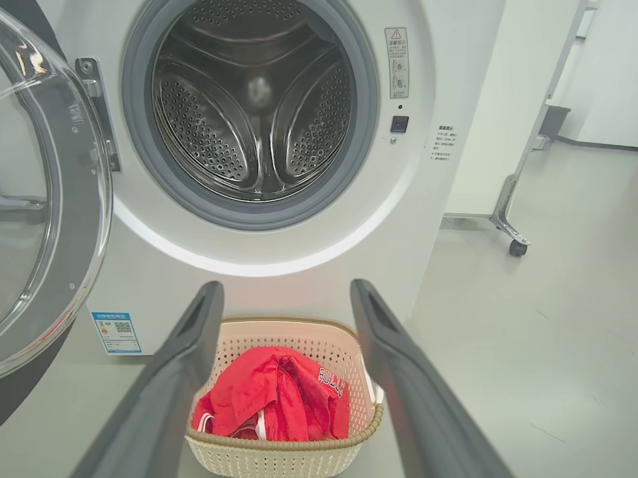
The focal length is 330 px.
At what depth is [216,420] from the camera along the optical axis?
0.432 m

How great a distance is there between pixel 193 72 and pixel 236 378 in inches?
18.38

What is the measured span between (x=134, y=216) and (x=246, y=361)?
0.947 ft

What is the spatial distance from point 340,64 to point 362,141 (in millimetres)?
107

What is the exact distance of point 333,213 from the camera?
1.722 feet

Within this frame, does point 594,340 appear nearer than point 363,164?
No

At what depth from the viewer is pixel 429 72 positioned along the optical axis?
43.6cm

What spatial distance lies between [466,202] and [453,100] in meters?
0.926

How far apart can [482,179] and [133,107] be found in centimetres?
118.8

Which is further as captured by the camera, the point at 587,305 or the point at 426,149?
the point at 587,305

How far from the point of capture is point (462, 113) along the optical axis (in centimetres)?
46.6

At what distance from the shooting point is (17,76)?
0.823ft

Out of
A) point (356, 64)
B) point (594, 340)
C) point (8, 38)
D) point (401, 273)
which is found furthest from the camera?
point (594, 340)

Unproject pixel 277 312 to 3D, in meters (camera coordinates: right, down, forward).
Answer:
(-0.077, 0.138, 0.598)

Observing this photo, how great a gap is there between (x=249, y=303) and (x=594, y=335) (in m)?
0.894

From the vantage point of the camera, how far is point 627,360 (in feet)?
2.648

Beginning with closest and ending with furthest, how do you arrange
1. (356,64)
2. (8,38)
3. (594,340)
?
1. (8,38)
2. (356,64)
3. (594,340)

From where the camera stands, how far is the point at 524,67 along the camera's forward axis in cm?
106.3

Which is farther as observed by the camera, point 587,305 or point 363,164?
point 587,305

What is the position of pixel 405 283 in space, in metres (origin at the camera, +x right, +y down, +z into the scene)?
(0.154, 0.081, 0.601)

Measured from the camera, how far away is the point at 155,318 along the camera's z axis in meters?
0.550

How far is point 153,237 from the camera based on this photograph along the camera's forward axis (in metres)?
0.491

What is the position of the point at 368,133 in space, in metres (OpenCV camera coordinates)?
(0.068, -0.148, 0.475)
